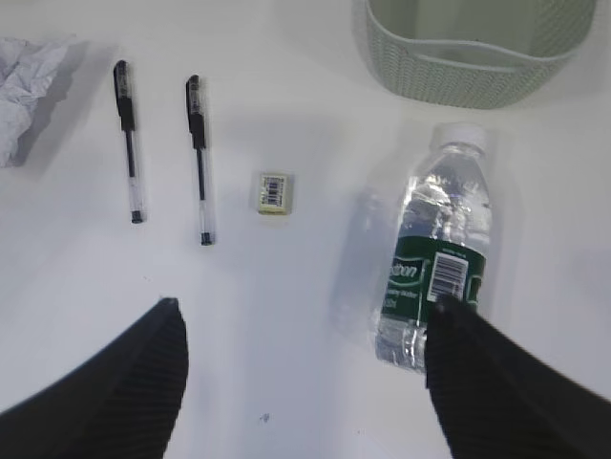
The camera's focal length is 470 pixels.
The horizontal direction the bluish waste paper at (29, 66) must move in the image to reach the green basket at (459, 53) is right.
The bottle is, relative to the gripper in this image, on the right.
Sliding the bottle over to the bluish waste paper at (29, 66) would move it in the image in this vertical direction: up.
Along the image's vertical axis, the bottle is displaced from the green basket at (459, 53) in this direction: down.
